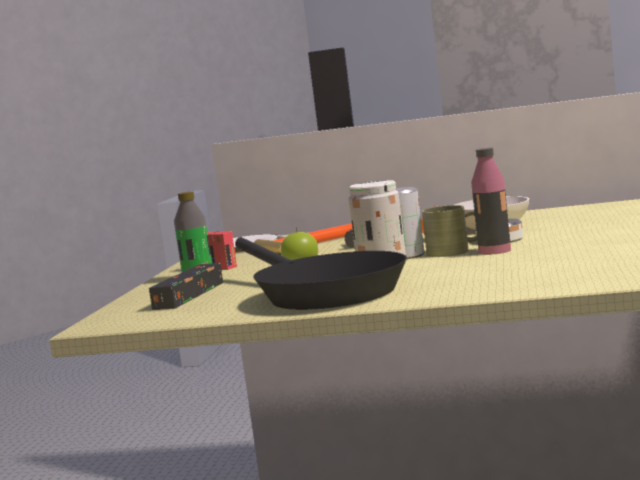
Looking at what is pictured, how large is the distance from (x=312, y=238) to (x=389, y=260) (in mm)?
253

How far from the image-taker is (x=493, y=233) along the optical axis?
1.70 metres

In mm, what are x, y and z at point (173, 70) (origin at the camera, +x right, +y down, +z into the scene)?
(-823, -953, 5594)

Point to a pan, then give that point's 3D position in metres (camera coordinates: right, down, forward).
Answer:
(325, 271), at (0.009, 0.052, 1.643)

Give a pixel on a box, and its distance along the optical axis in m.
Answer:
(185,286), 1.629 m

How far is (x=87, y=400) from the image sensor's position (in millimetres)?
3777

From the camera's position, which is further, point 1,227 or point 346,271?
point 1,227

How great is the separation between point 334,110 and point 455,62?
1939 mm

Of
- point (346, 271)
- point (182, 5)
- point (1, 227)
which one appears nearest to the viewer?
point (346, 271)

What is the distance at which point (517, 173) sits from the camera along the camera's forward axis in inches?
90.89

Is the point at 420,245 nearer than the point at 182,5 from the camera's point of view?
Yes

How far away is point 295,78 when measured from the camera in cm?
618.7

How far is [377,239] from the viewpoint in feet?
5.53

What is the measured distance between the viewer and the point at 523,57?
9.380ft

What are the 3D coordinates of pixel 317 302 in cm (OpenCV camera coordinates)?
(-0.4, 9.1, 144.6)

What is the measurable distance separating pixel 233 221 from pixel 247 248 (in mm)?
726

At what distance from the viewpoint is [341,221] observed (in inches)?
94.57

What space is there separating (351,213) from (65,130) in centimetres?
375.8

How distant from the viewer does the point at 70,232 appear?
5200 mm
